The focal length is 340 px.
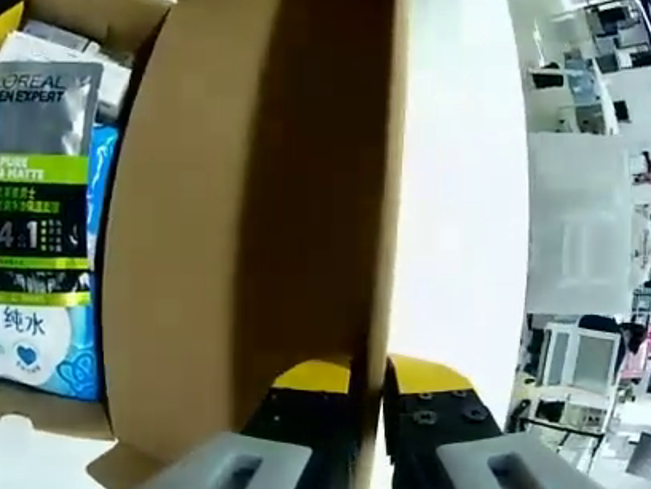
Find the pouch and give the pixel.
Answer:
(27, 182)

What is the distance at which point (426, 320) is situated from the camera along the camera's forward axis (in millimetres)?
464

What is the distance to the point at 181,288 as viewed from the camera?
6.09 inches

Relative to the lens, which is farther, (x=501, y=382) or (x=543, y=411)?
(x=543, y=411)

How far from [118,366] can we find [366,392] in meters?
0.16

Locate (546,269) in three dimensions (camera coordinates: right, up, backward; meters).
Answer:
(0.544, -0.077, -0.708)

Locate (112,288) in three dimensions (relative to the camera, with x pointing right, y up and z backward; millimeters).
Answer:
(-124, -29, -167)

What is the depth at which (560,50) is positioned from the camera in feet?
10.68

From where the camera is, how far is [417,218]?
1.459ft

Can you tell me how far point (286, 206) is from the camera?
142 millimetres

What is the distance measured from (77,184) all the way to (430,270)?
1.416 feet

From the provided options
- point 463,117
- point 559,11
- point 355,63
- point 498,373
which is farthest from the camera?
point 559,11

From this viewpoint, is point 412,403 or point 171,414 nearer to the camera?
point 412,403

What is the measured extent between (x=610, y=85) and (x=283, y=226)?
555.2cm

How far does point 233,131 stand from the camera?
0.15 m

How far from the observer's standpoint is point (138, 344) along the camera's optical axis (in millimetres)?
162

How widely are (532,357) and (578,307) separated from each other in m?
1.66

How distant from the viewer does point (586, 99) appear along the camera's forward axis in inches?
110.18
